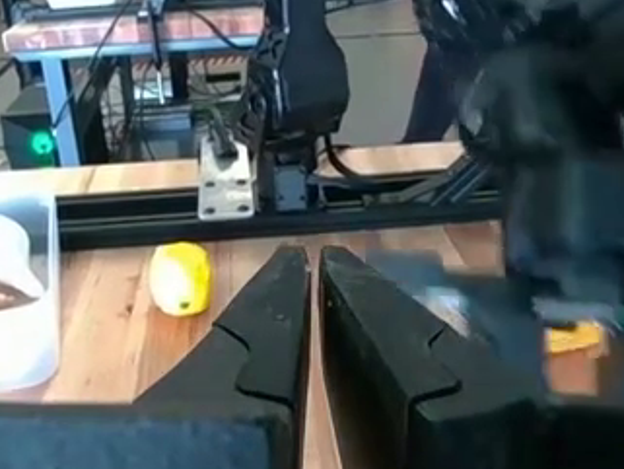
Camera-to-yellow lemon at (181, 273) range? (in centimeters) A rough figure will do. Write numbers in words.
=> Forty-five centimetres
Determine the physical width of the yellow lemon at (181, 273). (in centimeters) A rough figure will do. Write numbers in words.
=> Five centimetres
